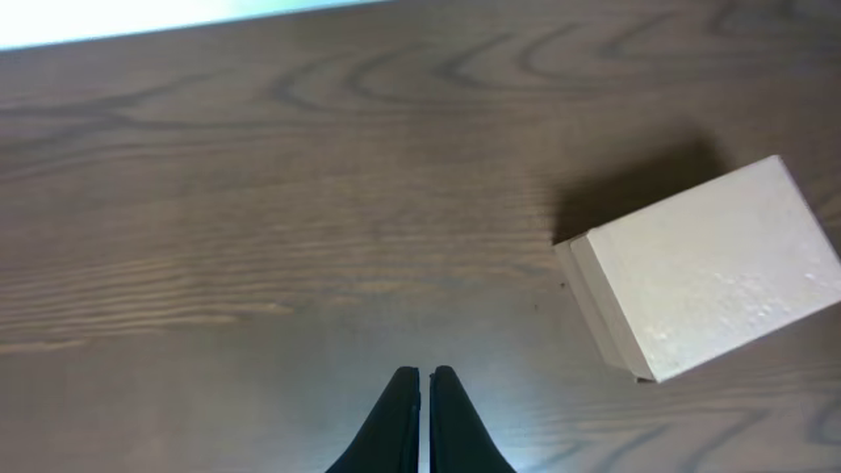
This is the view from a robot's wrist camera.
Please find the distance between the box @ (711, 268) and the gripper's fingertips.
Options: 37.4 cm | 79.0 cm

37.4 cm

